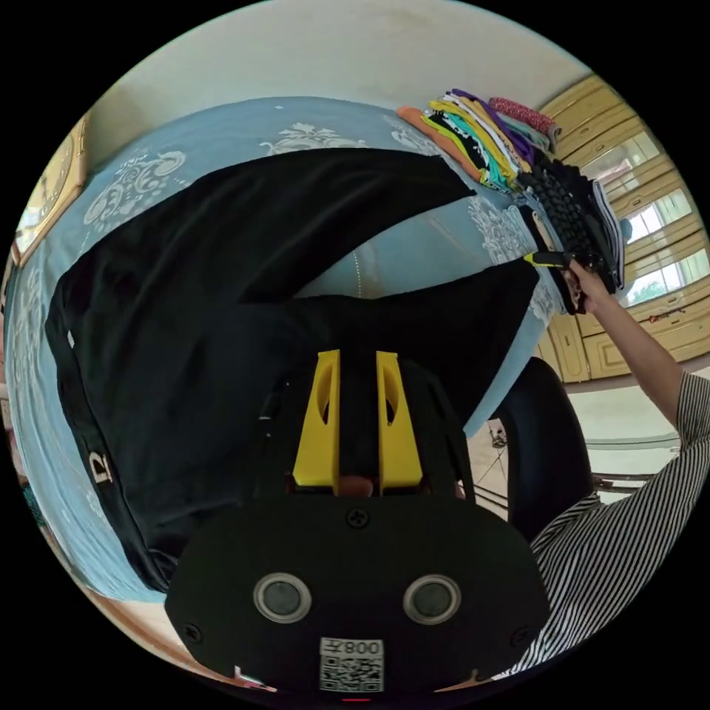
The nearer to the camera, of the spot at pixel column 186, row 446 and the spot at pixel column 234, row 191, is the spot at pixel column 186, row 446.
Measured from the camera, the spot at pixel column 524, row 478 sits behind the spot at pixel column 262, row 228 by 8.9 cm.
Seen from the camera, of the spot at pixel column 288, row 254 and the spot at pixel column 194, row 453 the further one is the spot at pixel column 288, row 254.
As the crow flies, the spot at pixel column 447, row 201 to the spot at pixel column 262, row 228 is 37.5 cm.
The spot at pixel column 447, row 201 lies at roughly 33.7 cm from the camera.
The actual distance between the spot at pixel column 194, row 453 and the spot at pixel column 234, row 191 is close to 31.4 cm.
